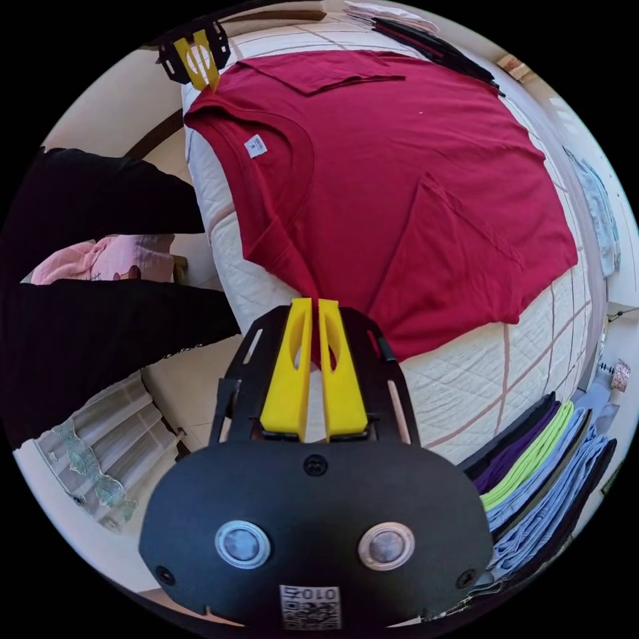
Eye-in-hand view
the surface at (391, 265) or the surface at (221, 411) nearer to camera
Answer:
the surface at (221, 411)
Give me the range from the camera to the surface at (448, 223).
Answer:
~16.0 centimetres
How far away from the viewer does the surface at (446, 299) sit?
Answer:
~17.7 centimetres
